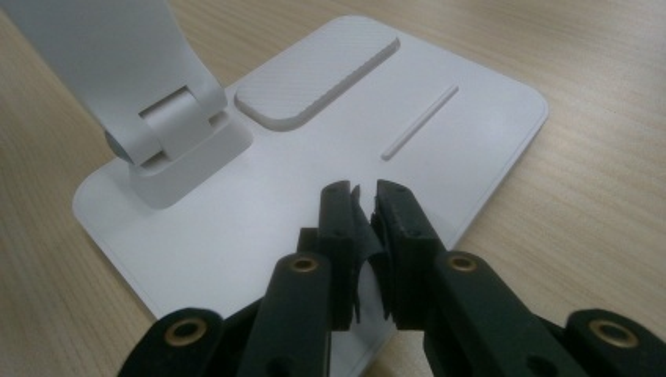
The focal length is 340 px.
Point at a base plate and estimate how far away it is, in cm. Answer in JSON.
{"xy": [195, 252], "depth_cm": 11.2}
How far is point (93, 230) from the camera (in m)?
0.119
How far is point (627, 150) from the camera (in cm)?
14.8
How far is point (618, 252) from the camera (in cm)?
12.0
